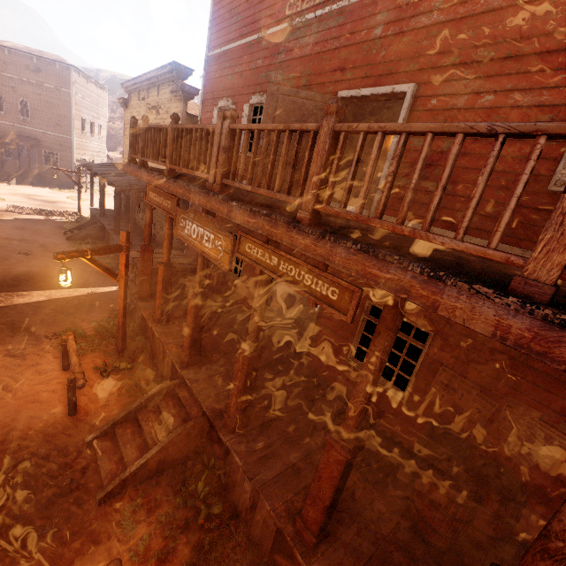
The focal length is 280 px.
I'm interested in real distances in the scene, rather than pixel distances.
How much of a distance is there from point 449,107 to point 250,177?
361 centimetres

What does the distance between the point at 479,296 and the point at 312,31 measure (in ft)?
25.7

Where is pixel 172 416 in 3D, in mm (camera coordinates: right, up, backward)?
(-2109, -2550, -5422)

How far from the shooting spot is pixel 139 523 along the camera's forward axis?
427cm

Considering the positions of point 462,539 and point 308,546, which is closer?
point 308,546

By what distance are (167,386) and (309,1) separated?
9.33 m

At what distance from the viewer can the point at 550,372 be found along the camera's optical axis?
3.88m

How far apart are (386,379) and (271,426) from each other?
2.50 meters

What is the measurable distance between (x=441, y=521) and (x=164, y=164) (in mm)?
7405

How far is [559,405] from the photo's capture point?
12.6 feet

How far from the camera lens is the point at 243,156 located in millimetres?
3713

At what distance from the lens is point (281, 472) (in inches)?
175

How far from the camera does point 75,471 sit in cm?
476

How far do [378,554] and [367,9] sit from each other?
362 inches

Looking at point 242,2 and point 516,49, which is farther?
point 242,2

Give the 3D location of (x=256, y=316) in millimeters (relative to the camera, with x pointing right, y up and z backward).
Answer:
(-400, -509, -4344)

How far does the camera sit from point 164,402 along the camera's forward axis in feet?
18.6

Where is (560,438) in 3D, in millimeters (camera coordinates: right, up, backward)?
(3764, -2107, -3842)

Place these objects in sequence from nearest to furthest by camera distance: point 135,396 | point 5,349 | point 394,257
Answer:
point 394,257 → point 135,396 → point 5,349

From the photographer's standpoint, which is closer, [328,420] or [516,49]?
[516,49]

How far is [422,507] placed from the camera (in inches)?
156

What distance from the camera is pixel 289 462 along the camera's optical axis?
15.2 feet

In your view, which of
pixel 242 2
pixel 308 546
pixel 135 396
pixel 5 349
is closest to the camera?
pixel 308 546
